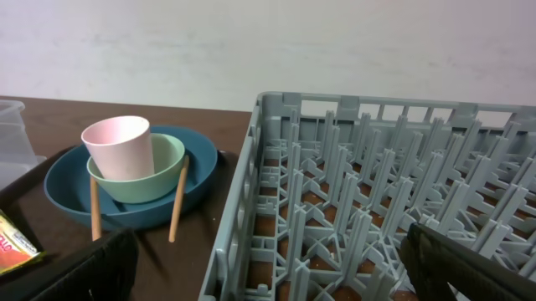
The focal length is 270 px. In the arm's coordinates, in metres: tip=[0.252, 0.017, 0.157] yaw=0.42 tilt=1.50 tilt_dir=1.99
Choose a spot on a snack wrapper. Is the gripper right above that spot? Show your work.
Snack wrapper: at (19, 252)
Spot straight below the gripper: below the picture
Offset right in the picture ~ -0.248 m
Offset up in the picture ~ 0.119 m
Picture right, in the arm's axes = (cos(yaw), sin(yaw)) = (cos(0.42), sin(0.42)) = (0.913, 0.408)
Picture up, in the arm's axes = (-sin(yaw), cos(yaw)) = (-0.408, 0.913)
Move = offset right * picture right + offset up * picture up = -0.248 * (0.913, 0.408) + 0.119 * (-0.408, 0.913) = (-0.275, 0.007) m
New position = tip + move = (0.252, 0.017) + (-0.275, 0.007) = (-0.023, 0.024) m
Distance to move = sqrt((-0.275)**2 + 0.007**2) = 0.275 m
Lined up (within 0.02 m)? 0.275 >= 0.02, so no
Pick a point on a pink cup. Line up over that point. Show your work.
Pink cup: at (126, 130)
Spot straight below the gripper: below the picture
Offset right in the picture ~ -0.181 m
Offset up in the picture ~ 0.249 m
Picture right, in the arm's axes = (cos(yaw), sin(yaw)) = (cos(0.42), sin(0.42)) = (0.913, 0.408)
Picture up, in the arm's axes = (-sin(yaw), cos(yaw)) = (-0.408, 0.913)
Move = offset right * picture right + offset up * picture up = -0.181 * (0.913, 0.408) + 0.249 * (-0.408, 0.913) = (-0.267, 0.153) m
New position = tip + move = (0.252, 0.017) + (-0.267, 0.153) = (-0.015, 0.170) m
Distance to move = sqrt((-0.267)**2 + 0.153**2) = 0.308 m
Lined up to begin with (within 0.02 m)? 0.308 >= 0.02, so no
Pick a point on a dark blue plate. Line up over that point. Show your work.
Dark blue plate: at (144, 216)
Spot straight below the gripper: below the picture
Offset right in the picture ~ -0.126 m
Offset up in the picture ~ 0.146 m
Picture right, in the arm's axes = (cos(yaw), sin(yaw)) = (cos(0.42), sin(0.42)) = (0.913, 0.408)
Picture up, in the arm's axes = (-sin(yaw), cos(yaw)) = (-0.408, 0.913)
Move = offset right * picture right + offset up * picture up = -0.126 * (0.913, 0.408) + 0.146 * (-0.408, 0.913) = (-0.175, 0.082) m
New position = tip + move = (0.252, 0.017) + (-0.175, 0.082) = (0.077, 0.099) m
Distance to move = sqrt((-0.175)**2 + 0.082**2) = 0.193 m
Lined up to begin with (within 0.02 m)? 0.193 >= 0.02, so no
